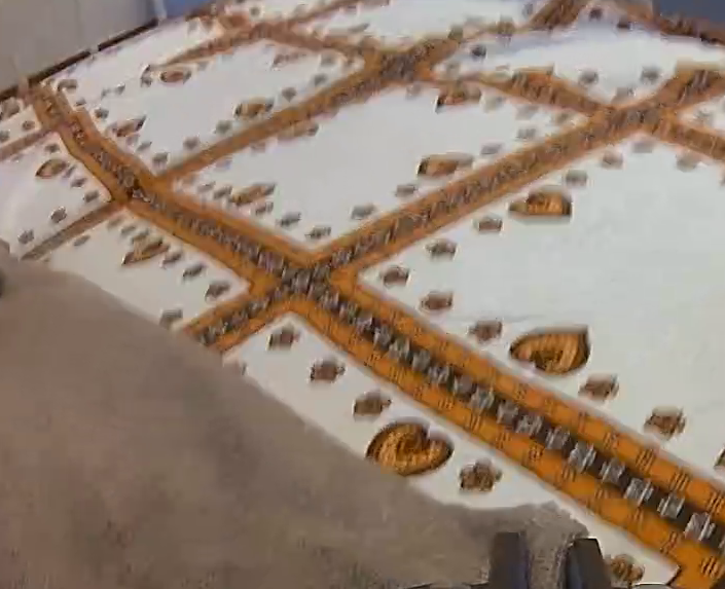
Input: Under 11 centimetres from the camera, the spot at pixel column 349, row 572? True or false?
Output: false
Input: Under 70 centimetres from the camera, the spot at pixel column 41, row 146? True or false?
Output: true
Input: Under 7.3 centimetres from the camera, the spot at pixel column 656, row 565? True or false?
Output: false
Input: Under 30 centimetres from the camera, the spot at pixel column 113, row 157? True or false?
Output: false
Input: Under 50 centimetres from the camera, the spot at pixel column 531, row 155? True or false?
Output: true
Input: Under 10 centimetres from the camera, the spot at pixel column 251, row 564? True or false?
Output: false
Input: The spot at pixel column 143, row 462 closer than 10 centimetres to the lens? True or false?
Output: false
